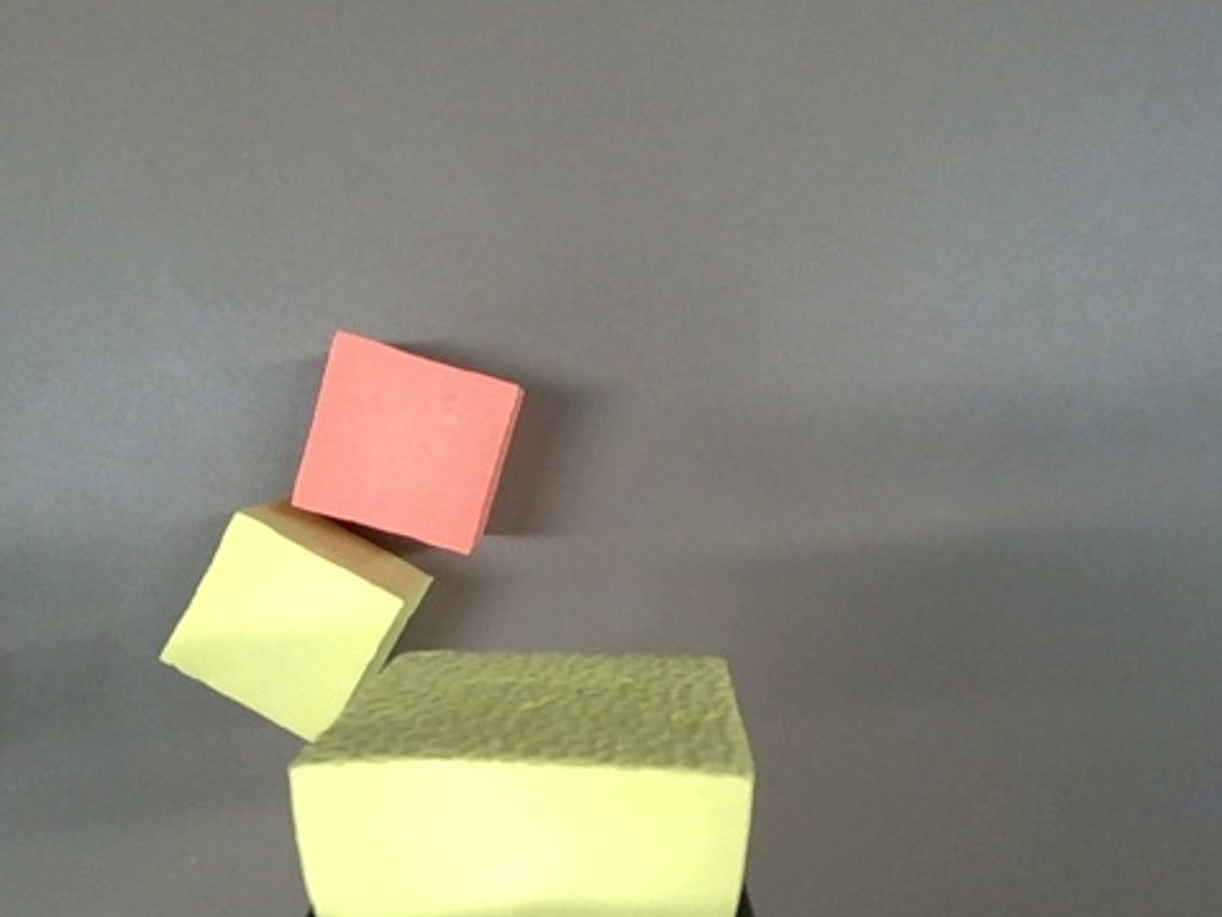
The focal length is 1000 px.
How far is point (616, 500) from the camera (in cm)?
39.1
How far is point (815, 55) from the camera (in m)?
0.366
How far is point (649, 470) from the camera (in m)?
0.389
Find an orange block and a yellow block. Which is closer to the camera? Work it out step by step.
Orange block: at (413, 431), depth ≈ 32.6 cm
Yellow block: at (526, 823), depth ≈ 12.3 cm
Compare the depths: 12.3 < 32.6
Answer: yellow block
